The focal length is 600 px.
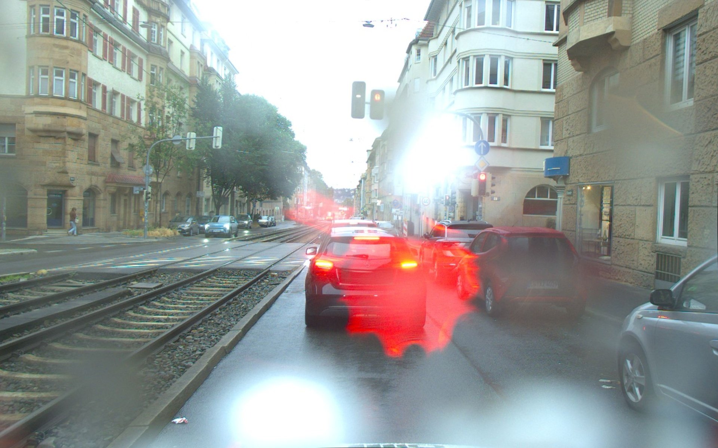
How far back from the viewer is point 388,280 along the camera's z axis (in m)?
8.40

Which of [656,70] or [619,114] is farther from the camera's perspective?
[619,114]

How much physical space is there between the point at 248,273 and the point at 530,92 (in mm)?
23720

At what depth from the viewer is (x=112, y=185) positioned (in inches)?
1594

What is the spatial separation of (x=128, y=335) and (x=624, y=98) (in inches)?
505

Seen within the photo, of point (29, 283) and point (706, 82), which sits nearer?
point (706, 82)

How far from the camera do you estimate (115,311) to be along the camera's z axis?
9690 mm

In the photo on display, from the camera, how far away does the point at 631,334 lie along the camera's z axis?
528 centimetres

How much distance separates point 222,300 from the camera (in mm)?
10970

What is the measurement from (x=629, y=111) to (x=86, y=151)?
32.3 meters

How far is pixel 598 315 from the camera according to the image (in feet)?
32.6

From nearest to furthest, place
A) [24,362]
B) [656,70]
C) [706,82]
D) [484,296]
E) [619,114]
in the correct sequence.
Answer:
[24,362]
[484,296]
[706,82]
[656,70]
[619,114]

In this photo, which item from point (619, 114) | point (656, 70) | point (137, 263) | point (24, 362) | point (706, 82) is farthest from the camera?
point (137, 263)

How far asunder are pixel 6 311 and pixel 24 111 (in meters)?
29.6

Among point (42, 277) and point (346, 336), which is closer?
point (346, 336)

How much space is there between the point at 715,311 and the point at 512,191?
104 ft

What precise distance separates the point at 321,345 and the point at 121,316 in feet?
12.5

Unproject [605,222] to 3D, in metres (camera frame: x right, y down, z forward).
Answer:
(7.01, 0.06, 17.59)

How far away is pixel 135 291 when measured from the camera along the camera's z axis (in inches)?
494

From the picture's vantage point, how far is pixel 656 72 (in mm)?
13740

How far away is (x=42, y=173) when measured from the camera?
34.6 meters

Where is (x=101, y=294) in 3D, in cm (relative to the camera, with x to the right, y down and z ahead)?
(-490, 132, 1126)

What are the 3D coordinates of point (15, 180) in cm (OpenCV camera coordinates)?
(-1751, -190, 3027)
